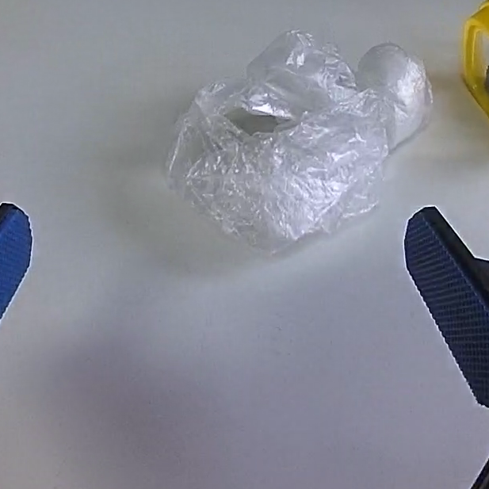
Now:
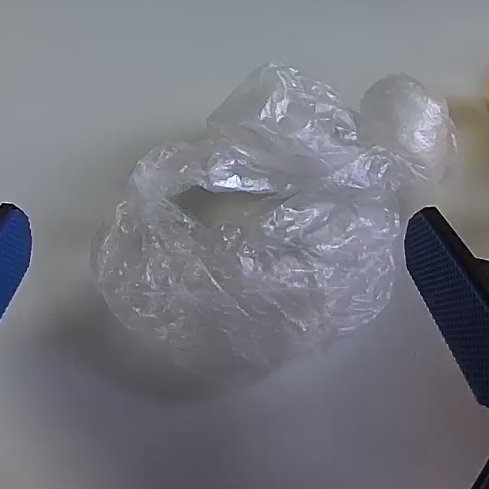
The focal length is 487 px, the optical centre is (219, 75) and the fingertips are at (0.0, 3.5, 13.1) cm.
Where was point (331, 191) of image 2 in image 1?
[336, 116]
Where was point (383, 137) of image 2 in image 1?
[374, 83]
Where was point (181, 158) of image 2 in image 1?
[229, 89]
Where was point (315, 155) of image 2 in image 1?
[325, 92]
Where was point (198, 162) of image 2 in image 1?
[241, 92]
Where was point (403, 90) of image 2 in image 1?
[389, 52]
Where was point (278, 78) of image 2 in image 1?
[298, 39]
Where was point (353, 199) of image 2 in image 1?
[352, 123]
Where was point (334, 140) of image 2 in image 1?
[339, 84]
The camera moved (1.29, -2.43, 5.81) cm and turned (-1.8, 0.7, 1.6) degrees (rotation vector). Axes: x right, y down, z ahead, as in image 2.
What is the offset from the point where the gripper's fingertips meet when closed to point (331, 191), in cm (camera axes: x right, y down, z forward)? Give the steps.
Same point in image 1: (336, 116)
Lens distortion: small
Corrected for the turn = (336, 116) rotated by (1.8, -0.7, -1.6) degrees = (330, 97)
Disparity in y = 97 - 191 = -94 px
Pixels from centre = 97 - 75 = 22 px
Depth = (focal length · move down - pixels from centre · move ahead) / disparity = (487 · (-2.43) - 22 · 5.81) / (-94) = (-1183.41 - 127.82) / (-94) = -1311.23 / (-94) = 13.9 cm
Right of the camera = (x - centre x) · depth / focal length = (331 - 219) · 13.9 / 487 = 3.2 cm
Down from the camera = (y - centre y) · depth / focal length = (191 - 75) · 13.9 / 487 = 3.3 cm
Offset = (right, down, depth) - fingertips = (3.2, 3.3, 13.9) - (0.0, 3.5, 13.1) = (3.2, -0.2, 0.8) cm
Between the fingers? maybe
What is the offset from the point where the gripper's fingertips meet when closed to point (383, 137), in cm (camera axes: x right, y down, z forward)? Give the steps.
Same point in image 1: (374, 83)
Lens distortion: small
Corrected for the turn = (374, 83) rotated by (1.8, -0.7, -1.6) degrees = (367, 63)
Disparity in y = 63 - 137 = -74 px
Pixels from centre = 63 - 75 = -12 px
Depth = (focal length · move down - pixels from centre · move ahead) / disparity = (487 · (-2.43) - (-12) · 5.81) / (-74) = (-1183.41 - (-69.72)) / (-74) = -1113.69 / (-74) = 15.0 cm
Right of the camera ≈ 5.3 cm
Down from the camera ≈ 2.0 cm
Offset = (right, down, depth) - fingertips = (5.3, 2.0, 15.0) - (0.0, 3.5, 13.1) = (5.3, -1.5, 1.9) cm
Between the fingers? no
